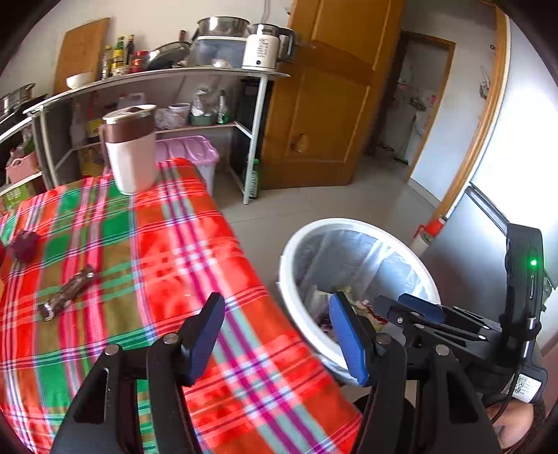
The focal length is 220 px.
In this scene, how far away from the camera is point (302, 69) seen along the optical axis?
851 mm

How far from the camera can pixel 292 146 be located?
119.6cm

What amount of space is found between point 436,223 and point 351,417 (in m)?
1.142

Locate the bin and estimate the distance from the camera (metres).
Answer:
[289, 244], 0.272 metres

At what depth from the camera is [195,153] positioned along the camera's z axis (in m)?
0.865

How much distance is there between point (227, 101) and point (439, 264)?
134.2 cm

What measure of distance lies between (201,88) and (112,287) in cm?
100.1

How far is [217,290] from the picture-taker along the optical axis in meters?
0.206

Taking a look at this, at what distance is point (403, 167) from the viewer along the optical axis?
2751mm

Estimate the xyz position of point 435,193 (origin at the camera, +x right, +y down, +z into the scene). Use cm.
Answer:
(180.4, -52.4, 188.8)

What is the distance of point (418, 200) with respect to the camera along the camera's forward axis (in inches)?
75.07

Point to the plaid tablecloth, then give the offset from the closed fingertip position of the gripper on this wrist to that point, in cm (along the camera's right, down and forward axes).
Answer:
(157, 251), offset (-13.7, -2.1, 9.2)

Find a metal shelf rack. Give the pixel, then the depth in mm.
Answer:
(254, 131), 908 mm

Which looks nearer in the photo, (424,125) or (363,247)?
(363,247)

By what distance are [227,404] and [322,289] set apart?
0.280 meters

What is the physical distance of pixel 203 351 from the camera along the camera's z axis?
0.079m

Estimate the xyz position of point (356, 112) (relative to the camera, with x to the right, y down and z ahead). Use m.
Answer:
(0.535, -0.846, 1.173)

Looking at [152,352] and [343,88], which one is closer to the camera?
[152,352]

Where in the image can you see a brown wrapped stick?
(66, 293)

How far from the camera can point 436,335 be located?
0.093m

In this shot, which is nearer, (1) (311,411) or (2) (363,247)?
(1) (311,411)
